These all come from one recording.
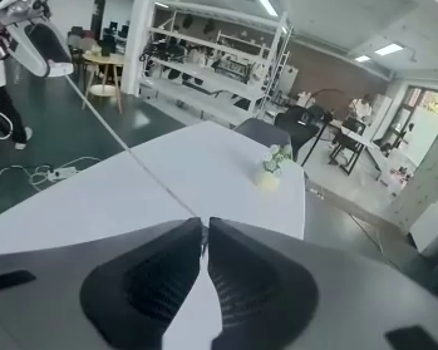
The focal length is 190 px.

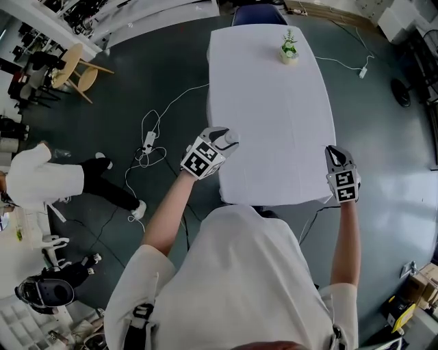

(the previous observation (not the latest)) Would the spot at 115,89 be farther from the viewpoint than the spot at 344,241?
Yep.
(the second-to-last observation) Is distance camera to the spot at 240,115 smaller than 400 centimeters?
Yep.
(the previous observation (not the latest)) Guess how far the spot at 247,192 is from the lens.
74 centimeters.
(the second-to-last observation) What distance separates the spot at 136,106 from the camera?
264 centimeters.
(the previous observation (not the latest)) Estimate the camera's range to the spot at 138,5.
193 centimeters.
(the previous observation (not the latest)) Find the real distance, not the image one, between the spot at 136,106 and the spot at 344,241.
326 centimeters.
